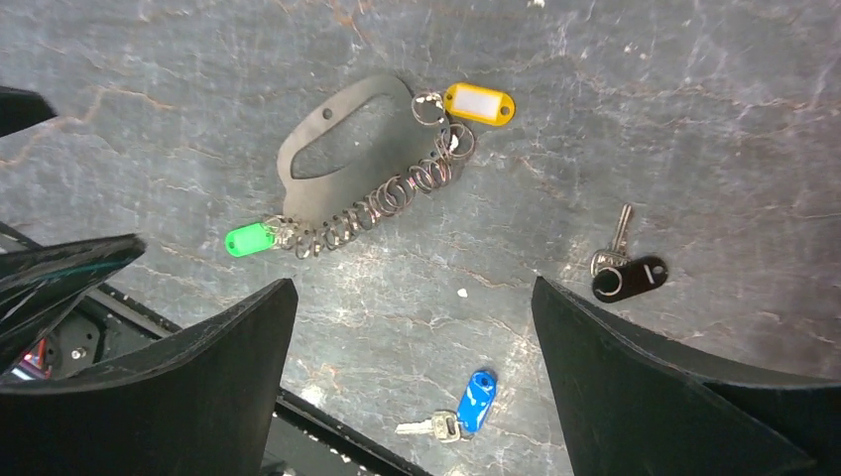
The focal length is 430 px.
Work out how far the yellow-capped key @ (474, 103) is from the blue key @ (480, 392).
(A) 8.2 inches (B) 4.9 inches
A

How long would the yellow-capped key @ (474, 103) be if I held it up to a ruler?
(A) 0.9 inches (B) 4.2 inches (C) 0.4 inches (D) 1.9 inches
D

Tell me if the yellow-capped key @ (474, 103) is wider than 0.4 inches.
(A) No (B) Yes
B

